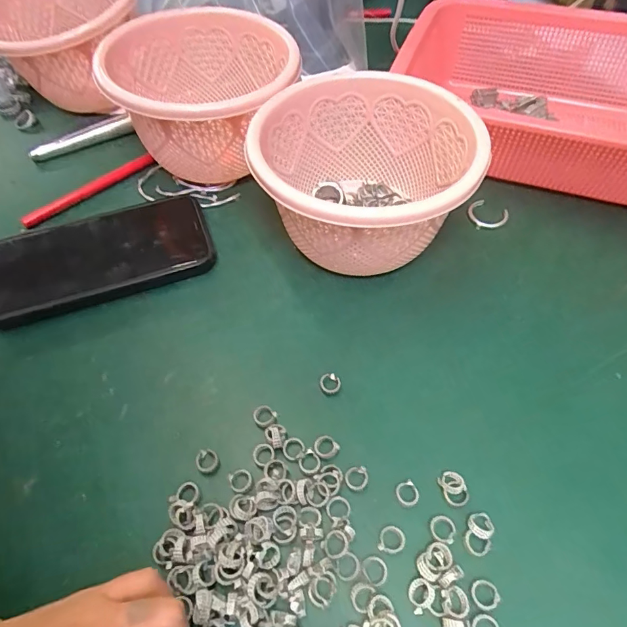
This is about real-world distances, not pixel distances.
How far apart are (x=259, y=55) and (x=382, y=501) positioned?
0.367 m

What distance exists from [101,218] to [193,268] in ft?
0.294

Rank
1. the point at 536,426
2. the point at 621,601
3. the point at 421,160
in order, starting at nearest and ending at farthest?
1. the point at 621,601
2. the point at 536,426
3. the point at 421,160

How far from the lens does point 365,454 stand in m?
0.256

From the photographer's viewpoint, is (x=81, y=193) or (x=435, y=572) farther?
(x=81, y=193)

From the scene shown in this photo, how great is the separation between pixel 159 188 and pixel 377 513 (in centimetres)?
30.3

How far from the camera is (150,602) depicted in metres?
0.185

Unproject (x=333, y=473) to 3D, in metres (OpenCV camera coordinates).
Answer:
(0.011, 0.087, 0.244)

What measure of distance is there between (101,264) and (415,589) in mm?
284

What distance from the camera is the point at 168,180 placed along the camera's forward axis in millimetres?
390

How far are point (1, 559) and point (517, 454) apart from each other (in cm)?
27.9

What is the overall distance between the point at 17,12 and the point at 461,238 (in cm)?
46.2

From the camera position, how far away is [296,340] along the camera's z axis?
0.304 metres

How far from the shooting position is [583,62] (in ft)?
1.391

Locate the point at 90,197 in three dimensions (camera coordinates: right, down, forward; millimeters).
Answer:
(-185, -96, 372)

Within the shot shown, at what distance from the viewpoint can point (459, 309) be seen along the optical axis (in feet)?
1.027

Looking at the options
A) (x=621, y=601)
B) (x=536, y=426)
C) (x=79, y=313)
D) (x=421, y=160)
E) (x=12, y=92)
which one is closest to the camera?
(x=621, y=601)

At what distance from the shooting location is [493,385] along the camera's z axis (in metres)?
0.281

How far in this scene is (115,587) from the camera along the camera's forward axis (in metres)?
0.194

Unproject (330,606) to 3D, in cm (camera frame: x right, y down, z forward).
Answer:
(0.8, 14.0, 21.4)

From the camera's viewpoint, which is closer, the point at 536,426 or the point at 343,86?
the point at 536,426

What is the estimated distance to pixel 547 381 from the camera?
28.1cm
